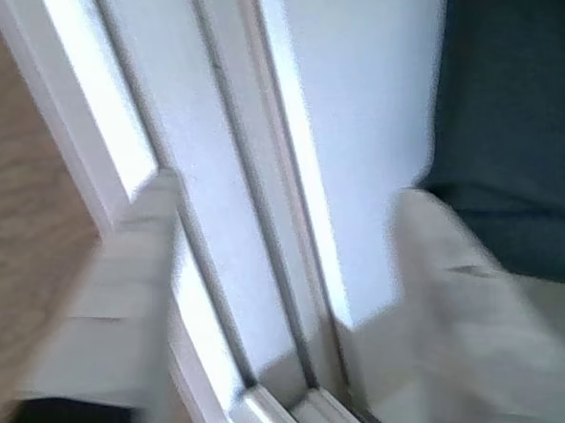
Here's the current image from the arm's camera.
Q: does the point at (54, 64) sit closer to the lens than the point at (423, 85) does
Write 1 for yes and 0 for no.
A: 1
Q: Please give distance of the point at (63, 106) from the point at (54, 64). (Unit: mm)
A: 24 millimetres
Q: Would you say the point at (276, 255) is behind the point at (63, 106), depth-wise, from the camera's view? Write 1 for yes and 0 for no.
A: 1
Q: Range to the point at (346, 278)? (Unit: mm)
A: 362 millimetres
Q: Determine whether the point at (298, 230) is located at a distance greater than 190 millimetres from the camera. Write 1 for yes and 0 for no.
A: 1
